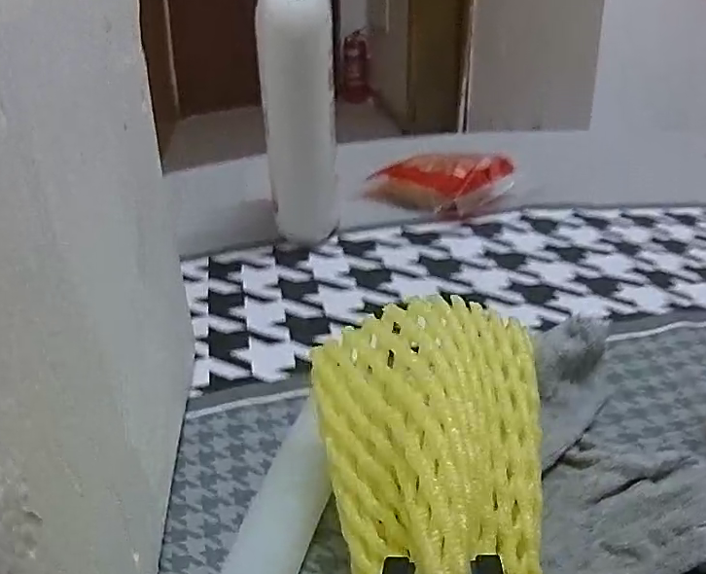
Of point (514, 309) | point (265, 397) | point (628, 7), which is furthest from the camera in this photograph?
point (628, 7)

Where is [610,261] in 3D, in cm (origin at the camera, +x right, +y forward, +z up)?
(13.7, 30.2, 1.8)

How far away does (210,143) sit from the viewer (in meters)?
3.08

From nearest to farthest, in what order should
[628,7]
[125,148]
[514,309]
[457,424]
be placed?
[457,424]
[125,148]
[514,309]
[628,7]

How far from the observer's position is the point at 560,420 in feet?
0.62

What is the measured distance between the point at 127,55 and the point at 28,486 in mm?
134

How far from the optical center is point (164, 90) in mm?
3189

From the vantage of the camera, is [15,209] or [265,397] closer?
[15,209]

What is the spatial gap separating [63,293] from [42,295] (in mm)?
11

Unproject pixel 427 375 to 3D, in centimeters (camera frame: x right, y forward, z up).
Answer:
(1.7, 13.7, -2.0)

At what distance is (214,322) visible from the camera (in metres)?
0.27

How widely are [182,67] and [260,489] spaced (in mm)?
3765

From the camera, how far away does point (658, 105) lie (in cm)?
128.2

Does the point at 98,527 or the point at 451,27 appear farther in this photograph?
the point at 451,27

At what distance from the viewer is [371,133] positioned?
2992 millimetres

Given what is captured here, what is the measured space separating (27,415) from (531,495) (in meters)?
0.11

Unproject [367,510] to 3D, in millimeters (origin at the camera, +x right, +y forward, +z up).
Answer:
(2, 120, -47)

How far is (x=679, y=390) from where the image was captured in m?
0.21

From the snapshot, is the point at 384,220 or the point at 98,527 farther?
the point at 384,220

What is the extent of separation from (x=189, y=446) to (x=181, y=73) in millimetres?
3733

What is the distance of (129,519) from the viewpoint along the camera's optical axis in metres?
0.14

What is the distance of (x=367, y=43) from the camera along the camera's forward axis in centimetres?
349.5

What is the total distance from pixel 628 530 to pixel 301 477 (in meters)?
0.10
